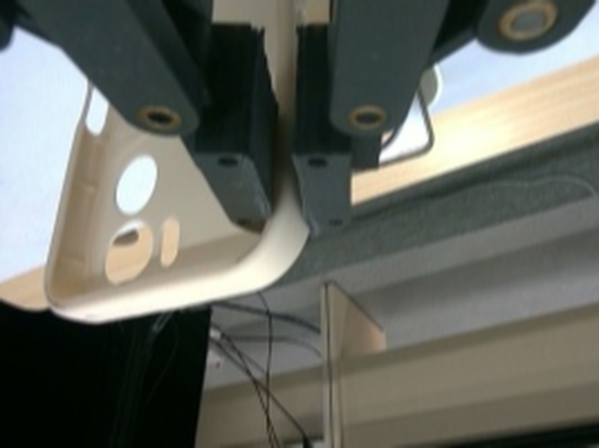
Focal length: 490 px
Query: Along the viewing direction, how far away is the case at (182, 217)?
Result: 17 cm.
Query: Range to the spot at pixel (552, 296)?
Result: 210 cm.
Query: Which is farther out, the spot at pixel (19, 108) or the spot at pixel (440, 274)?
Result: The spot at pixel (440, 274).
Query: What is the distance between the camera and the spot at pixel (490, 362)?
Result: 151 cm.
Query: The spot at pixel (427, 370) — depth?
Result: 159 cm.
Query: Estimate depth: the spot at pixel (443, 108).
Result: 40 cm.
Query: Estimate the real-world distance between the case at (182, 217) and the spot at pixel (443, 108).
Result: 30 cm.
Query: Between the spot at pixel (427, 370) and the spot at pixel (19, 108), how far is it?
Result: 147 cm.
